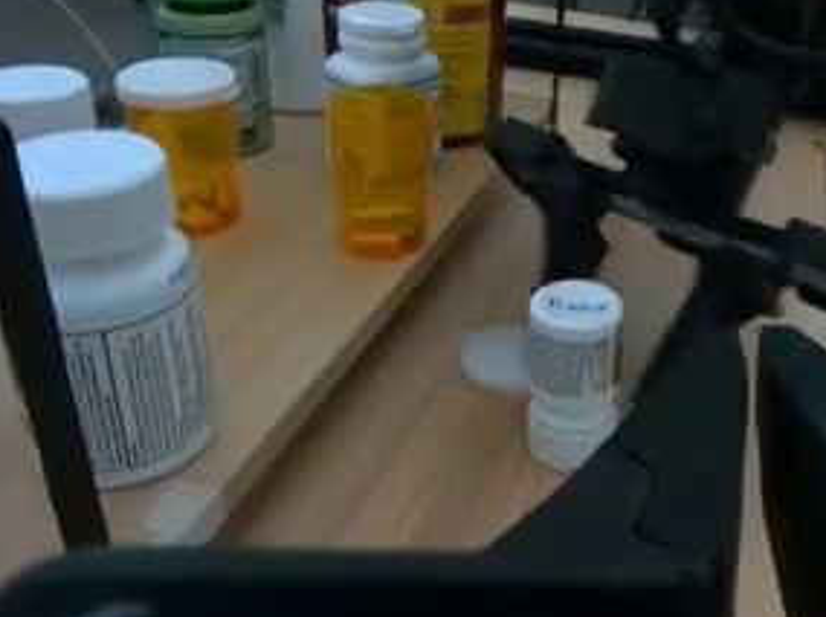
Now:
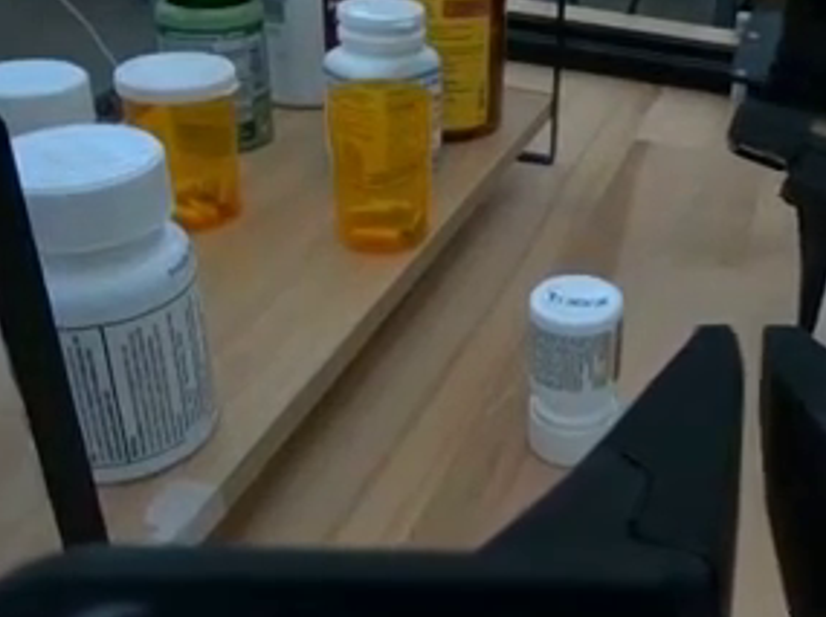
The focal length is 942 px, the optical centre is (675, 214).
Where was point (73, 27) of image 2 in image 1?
[73, 32]
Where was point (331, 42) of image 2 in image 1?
[332, 47]
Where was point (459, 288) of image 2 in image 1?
[459, 293]
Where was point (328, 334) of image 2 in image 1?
[329, 339]
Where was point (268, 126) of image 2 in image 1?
[267, 131]
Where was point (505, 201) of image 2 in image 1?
[506, 206]
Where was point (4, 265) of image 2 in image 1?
[8, 270]
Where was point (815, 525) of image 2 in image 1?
on the gripper
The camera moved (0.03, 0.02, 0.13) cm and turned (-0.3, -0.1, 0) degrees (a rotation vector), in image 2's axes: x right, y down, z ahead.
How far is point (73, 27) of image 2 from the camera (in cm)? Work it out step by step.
In image 1: (73, 32)
Lens distortion: too large to triangulate
Depth: about 299.0 cm
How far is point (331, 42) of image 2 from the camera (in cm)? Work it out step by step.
In image 1: (332, 47)
Lens distortion: small
Corrected for the turn = (332, 47) rotated by (0.3, 0.1, 0) degrees = (334, 42)
Disparity in x = 334 - 331 = 3 px, too small to triangulate
Depth: about 51.4 cm
